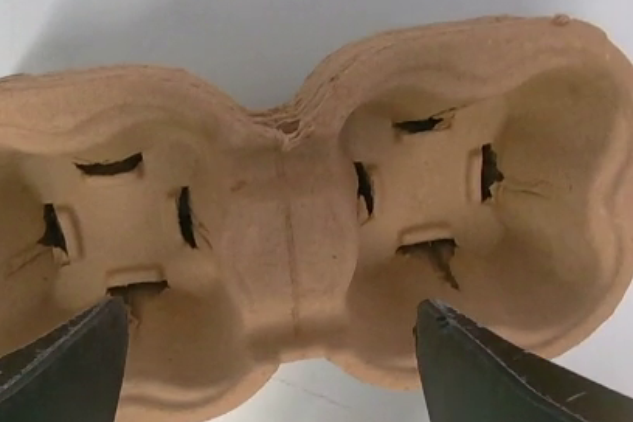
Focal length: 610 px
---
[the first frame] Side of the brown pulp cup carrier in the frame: right.
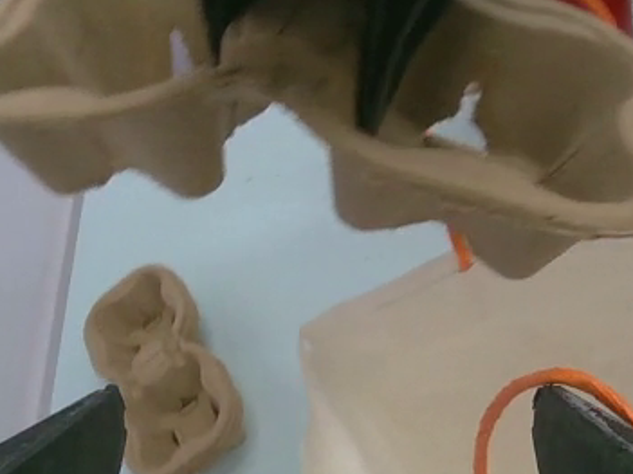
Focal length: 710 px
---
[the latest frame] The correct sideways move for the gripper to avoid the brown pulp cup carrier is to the right.
